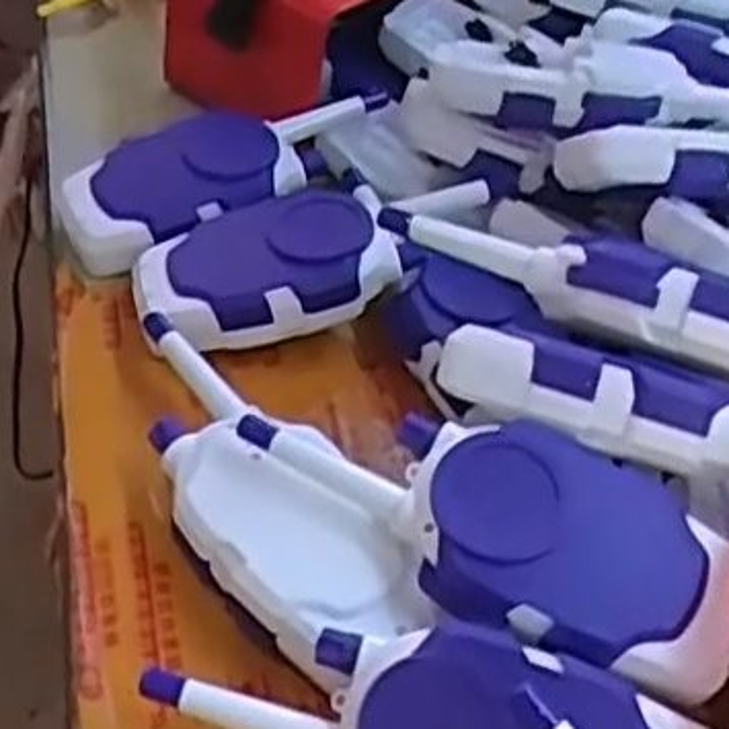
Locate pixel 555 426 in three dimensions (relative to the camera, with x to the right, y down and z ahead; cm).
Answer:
(6.3, 2.0, 41.7)

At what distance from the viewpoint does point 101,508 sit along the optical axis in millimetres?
450

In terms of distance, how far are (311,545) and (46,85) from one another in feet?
1.313

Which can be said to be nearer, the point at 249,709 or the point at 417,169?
the point at 249,709

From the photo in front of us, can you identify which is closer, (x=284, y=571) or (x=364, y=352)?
(x=284, y=571)

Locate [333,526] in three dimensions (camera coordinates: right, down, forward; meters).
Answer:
(-0.011, 0.055, 0.422)

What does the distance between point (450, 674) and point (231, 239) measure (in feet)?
0.748

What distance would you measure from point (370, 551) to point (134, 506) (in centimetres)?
9.3

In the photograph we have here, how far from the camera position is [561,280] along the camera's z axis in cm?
45.3

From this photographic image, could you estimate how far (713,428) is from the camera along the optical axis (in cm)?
41.5

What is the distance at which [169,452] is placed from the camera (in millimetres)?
441

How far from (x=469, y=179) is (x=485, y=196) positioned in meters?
0.011

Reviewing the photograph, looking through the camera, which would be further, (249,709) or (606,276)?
(606,276)

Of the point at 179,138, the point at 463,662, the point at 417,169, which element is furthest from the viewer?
the point at 417,169

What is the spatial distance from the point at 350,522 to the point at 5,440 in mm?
913

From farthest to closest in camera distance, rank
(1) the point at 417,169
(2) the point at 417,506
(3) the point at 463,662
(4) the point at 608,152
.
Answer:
1. (1) the point at 417,169
2. (4) the point at 608,152
3. (2) the point at 417,506
4. (3) the point at 463,662

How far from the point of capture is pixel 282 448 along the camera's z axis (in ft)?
1.396

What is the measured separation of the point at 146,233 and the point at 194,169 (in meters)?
0.039

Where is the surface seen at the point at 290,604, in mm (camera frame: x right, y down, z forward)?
(-24, 78, 404)

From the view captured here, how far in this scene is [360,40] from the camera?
24.17 inches

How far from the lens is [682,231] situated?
1.622 feet

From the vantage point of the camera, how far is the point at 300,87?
2.042 feet

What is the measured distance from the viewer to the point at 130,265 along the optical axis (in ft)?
1.764
